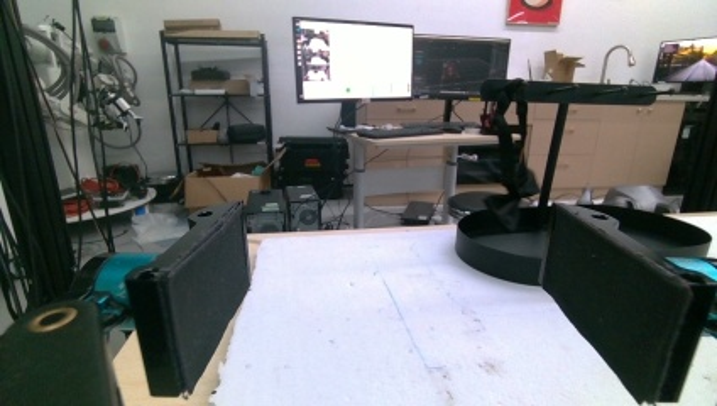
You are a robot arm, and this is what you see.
Which is at less depth: the spot at 501,373 or the tray at pixel 504,256? Reply in plain English. From the camera's viewpoint, the closer of the spot at 501,373 and the tray at pixel 504,256 is the spot at 501,373.
Depth of the spot at 232,186 from the viewer? Reply in plain English. Seen from the camera, the spot at 232,186 lies at a depth of 7.7 feet.
camera-to-spot at 553,56 minus camera-to-spot at 388,137? Reply in plain English. From the camera, the spot at 553,56 is more distant than the spot at 388,137 by 4.6 feet.
Say whether the spot at 92,114 is located less than 10 feet from the camera that shot this. Yes
From where the camera stands, is the spot at 621,154 or the spot at 589,95 closer? Reply in plain English. For the spot at 621,154 versus the spot at 589,95, closer to the camera is the spot at 589,95.
